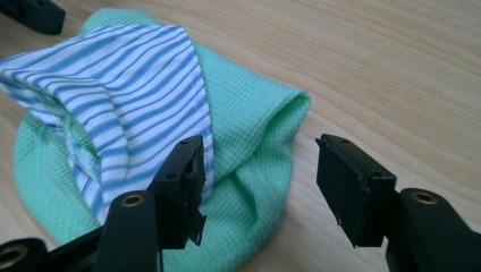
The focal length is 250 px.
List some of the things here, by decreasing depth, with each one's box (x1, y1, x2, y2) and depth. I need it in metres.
- blue striped cloth: [0, 26, 213, 223]; 0.139 m
- green cloth: [14, 9, 310, 271]; 0.121 m

